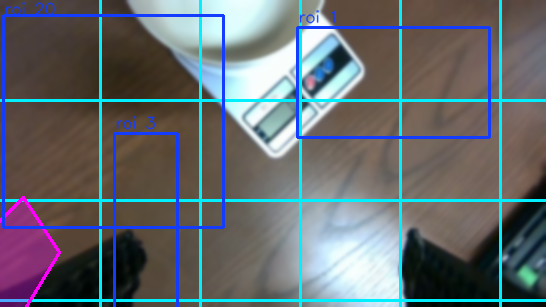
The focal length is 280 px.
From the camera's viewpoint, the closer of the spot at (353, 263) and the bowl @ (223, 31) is the bowl @ (223, 31).
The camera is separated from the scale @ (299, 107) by 0.310 metres.
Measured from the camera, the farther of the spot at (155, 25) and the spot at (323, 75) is the spot at (323, 75).
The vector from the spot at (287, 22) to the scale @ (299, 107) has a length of 0.088 metres.
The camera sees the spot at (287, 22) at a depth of 0.277 metres.
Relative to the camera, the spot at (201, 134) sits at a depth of 0.314 metres.
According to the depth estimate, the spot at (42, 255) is 0.294 metres from the camera.
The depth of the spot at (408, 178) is 0.340 metres.
